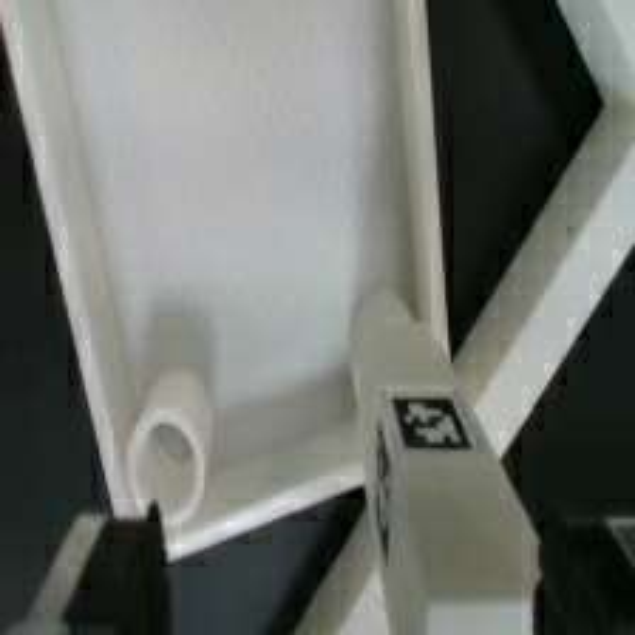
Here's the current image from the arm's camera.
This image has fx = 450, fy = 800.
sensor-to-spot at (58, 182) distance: 17.5 cm
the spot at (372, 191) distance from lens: 20.7 cm
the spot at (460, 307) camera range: 22.1 cm
